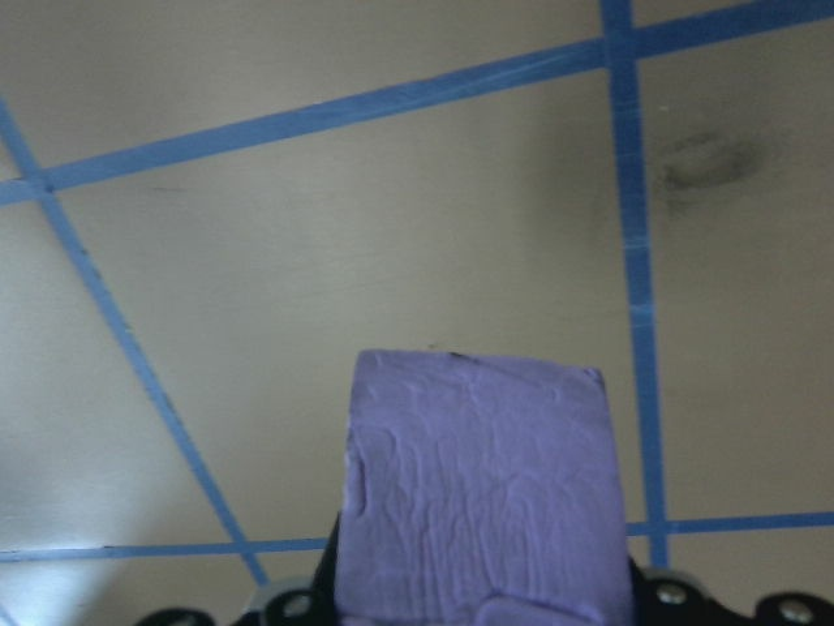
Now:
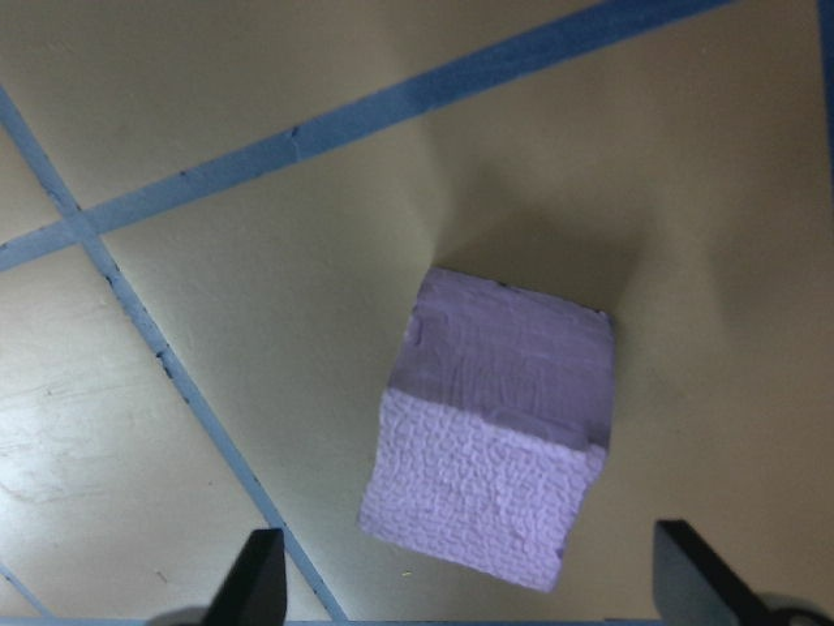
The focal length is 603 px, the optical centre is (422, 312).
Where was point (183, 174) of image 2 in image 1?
out of view
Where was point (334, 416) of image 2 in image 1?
out of view
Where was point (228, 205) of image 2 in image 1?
out of view
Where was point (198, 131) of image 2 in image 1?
out of view
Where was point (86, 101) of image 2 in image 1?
out of view
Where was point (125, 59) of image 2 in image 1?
out of view
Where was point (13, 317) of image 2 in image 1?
out of view
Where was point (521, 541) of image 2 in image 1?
out of view
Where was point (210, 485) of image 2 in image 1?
out of view
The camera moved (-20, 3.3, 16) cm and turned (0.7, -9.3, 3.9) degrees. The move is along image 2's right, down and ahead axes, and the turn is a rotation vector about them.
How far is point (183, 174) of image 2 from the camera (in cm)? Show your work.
Same point in image 1: out of view, so can't triangulate
Depth ≈ 19.3 cm
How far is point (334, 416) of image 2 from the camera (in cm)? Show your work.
Same point in image 1: out of view, so can't triangulate
Depth ≈ 23.2 cm
